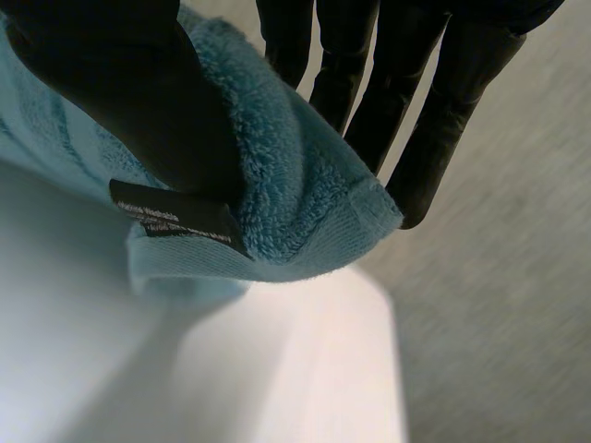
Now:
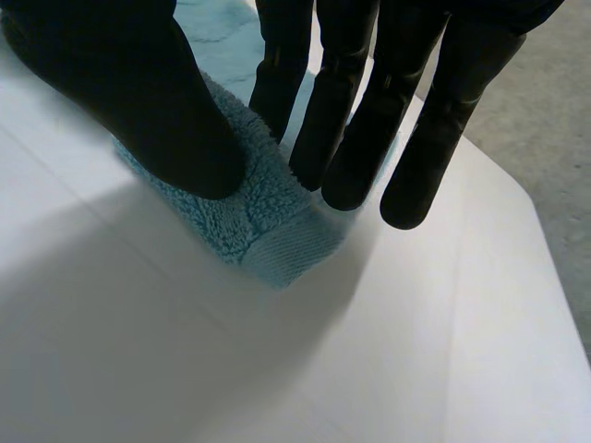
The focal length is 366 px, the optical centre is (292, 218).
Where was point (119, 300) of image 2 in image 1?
out of view
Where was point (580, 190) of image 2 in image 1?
[423, 292]
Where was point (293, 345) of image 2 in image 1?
out of view
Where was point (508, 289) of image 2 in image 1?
[344, 415]
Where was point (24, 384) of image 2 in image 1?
out of view
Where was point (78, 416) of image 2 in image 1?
out of view
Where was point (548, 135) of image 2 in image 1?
[393, 252]
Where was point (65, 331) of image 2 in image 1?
out of view
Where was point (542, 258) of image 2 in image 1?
[385, 368]
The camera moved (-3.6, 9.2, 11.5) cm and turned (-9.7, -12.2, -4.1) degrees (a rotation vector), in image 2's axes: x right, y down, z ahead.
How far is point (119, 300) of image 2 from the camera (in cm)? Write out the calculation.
Match in image 1: out of view, so can't triangulate
Depth by eye ≈ 10.1 cm
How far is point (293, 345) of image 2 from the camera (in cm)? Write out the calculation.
Match in image 1: out of view, so can't triangulate
Depth by eye ≈ 12.4 cm
